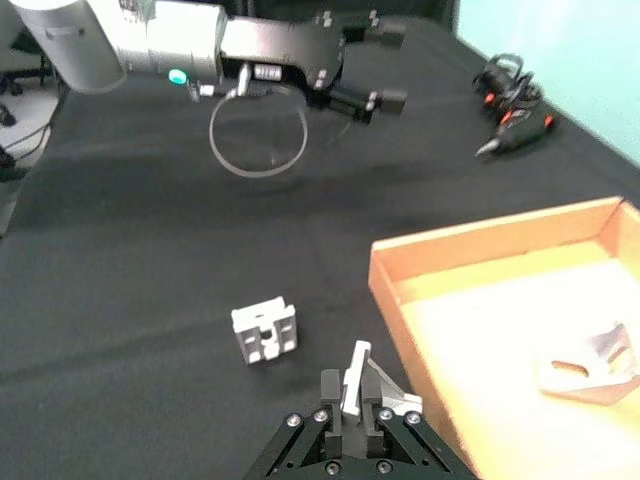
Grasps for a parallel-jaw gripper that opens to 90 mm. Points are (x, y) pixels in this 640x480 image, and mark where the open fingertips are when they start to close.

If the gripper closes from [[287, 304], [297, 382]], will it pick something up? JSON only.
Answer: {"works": true}

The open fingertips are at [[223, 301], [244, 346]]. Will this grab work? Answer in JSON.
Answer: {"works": false, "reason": "finger_hits_object"}

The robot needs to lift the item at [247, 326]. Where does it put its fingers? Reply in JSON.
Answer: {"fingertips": [[228, 358], [308, 335]]}

